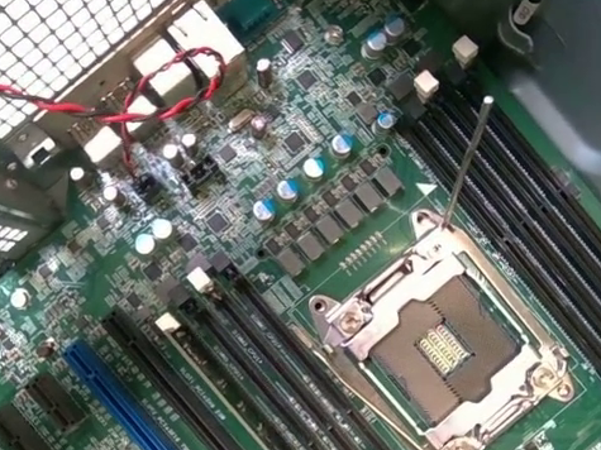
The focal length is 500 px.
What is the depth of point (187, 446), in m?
0.209
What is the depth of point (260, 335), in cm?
20.5
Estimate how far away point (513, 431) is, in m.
0.210
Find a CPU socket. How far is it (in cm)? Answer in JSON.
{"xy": [453, 358], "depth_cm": 20.9}
